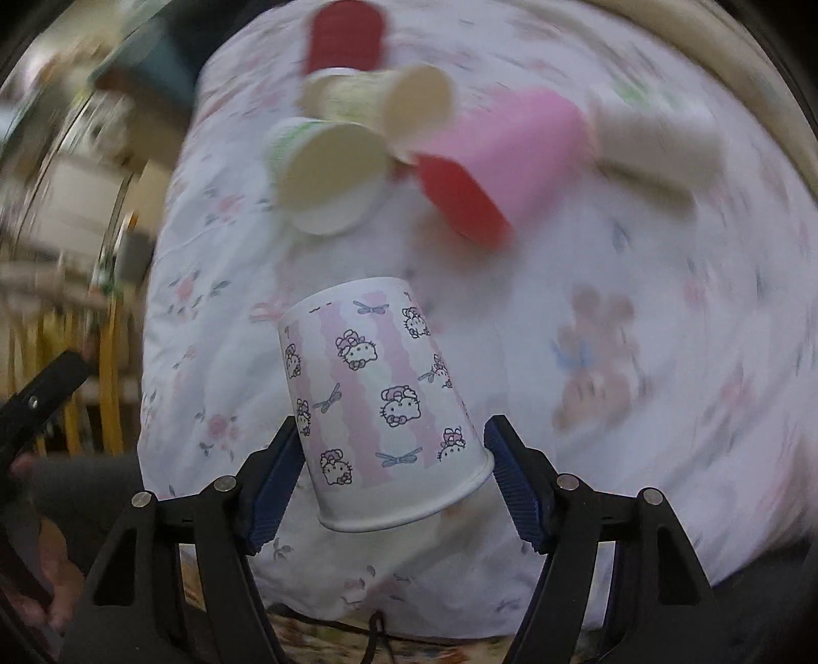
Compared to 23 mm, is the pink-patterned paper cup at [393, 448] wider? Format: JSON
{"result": true}
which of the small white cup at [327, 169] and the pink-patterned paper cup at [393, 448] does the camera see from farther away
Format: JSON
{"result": "small white cup"}
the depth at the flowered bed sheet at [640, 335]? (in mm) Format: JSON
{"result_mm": 134}
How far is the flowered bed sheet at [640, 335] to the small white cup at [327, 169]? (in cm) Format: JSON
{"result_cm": 20}
